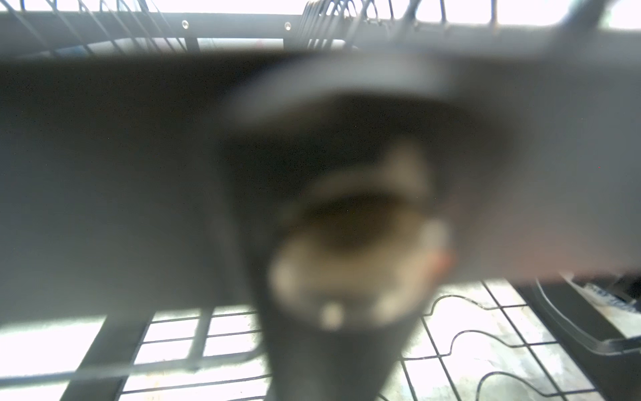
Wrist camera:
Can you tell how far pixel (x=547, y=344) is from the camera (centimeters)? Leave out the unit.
23.7
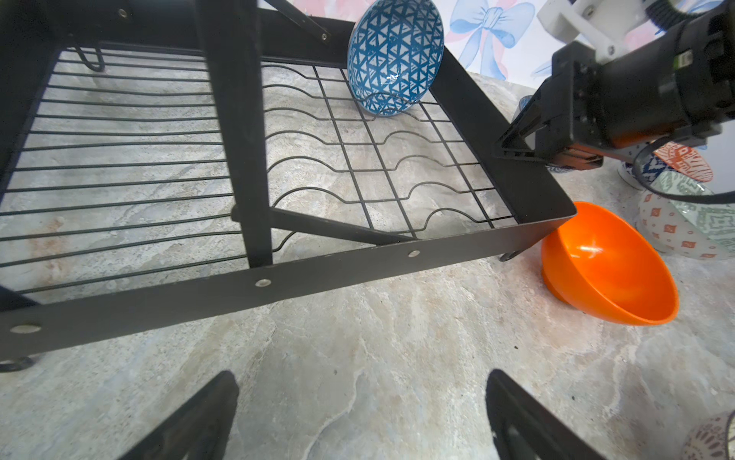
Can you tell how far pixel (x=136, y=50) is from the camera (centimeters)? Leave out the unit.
27.5
